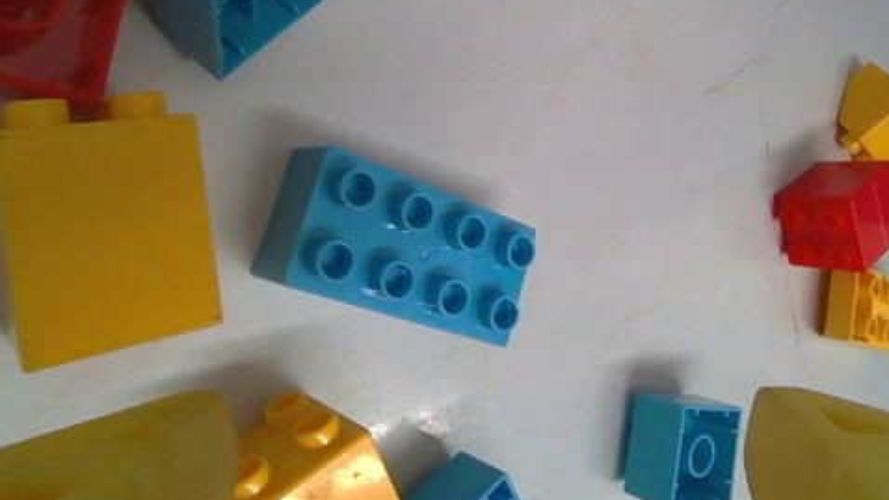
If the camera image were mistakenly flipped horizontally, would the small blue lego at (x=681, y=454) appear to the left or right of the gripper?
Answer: Left
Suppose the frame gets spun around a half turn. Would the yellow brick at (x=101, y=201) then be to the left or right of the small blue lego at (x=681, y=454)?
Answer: Right
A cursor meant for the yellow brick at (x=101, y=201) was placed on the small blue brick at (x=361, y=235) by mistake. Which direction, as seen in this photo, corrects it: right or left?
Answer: Left
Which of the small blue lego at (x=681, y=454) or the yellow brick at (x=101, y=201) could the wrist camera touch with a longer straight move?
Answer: The small blue lego
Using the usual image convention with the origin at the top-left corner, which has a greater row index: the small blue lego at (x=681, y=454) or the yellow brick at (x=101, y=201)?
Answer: The small blue lego
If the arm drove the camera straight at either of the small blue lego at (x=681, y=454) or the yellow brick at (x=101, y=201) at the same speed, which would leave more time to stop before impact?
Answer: The small blue lego
